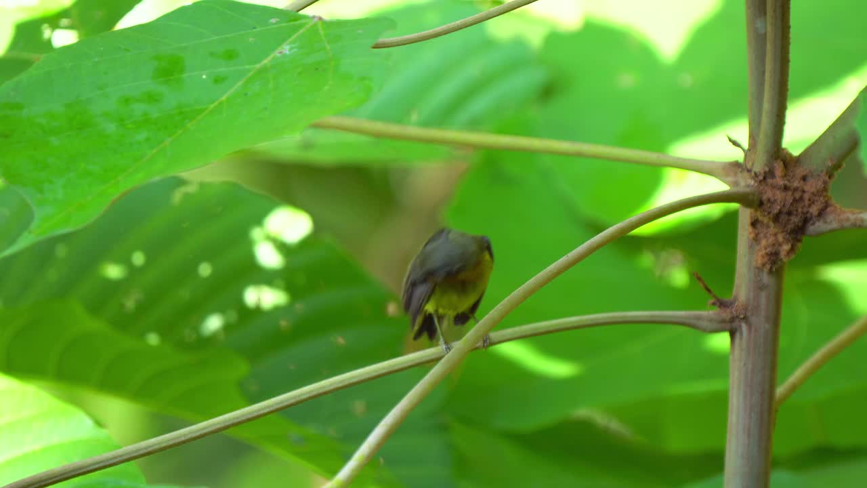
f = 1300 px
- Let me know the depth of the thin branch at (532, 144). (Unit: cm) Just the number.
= 89.3
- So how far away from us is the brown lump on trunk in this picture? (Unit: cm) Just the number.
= 80.2
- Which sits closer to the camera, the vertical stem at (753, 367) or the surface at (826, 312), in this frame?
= vertical stem at (753, 367)
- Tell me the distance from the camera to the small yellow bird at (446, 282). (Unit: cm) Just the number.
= 98.8
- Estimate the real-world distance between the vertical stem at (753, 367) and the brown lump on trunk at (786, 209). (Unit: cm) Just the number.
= 10.1
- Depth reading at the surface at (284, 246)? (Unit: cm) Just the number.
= 128.2
